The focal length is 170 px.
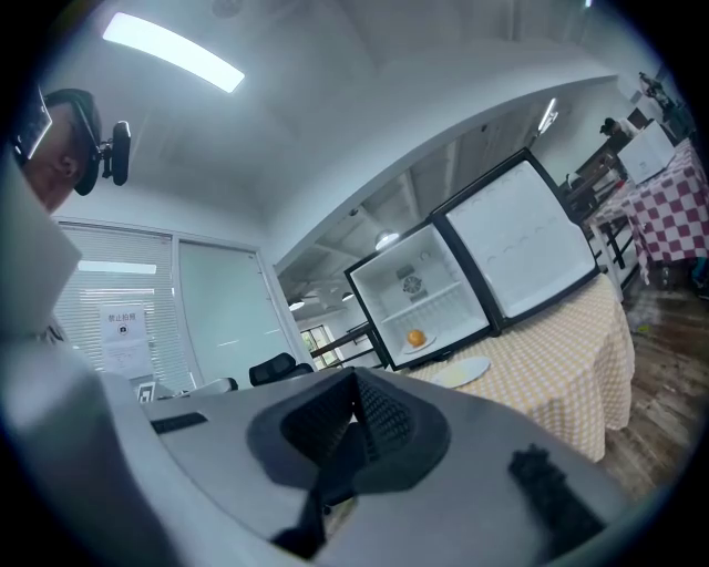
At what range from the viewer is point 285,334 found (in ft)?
5.329

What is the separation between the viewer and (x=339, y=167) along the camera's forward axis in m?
1.622

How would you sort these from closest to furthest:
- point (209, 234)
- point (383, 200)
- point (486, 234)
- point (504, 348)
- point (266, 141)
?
point (504, 348)
point (486, 234)
point (209, 234)
point (266, 141)
point (383, 200)

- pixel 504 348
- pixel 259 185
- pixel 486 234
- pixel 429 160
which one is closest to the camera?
pixel 504 348

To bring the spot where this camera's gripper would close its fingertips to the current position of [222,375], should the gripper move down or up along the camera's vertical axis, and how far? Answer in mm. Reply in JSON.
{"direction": "down", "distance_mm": 650}

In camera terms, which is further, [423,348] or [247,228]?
[247,228]

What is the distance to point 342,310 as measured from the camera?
5.516m

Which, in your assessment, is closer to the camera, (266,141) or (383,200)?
(266,141)

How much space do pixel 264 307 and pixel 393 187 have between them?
3.887 meters

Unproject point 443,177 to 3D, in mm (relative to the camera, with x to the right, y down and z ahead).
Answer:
(2427, -2965, 3903)

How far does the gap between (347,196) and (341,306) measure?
167.32 inches

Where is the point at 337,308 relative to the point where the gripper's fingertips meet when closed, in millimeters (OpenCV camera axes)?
(-626, 755, 5323)

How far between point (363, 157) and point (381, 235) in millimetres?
1602

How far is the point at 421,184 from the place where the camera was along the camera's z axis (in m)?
3.940

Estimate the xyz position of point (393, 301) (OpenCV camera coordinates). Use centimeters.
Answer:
(18.4, 8.9, 81.3)

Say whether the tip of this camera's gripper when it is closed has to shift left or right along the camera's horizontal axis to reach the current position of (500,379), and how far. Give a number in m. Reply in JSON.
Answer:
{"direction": "right", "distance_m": 0.335}

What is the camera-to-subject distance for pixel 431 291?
0.741 metres

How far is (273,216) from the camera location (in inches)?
81.10

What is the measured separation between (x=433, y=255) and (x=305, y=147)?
7.471 ft

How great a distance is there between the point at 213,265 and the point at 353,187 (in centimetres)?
159.0

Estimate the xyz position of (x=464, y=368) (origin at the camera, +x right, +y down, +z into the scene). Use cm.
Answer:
(31.3, 24.4, 40.5)

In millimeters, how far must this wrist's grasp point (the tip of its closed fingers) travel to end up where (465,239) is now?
531

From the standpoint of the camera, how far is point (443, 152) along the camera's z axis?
303.0 centimetres

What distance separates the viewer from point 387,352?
0.619 meters

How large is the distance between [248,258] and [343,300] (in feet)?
12.727

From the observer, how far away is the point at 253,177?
2.050 metres

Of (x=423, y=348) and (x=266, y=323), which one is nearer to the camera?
(x=423, y=348)
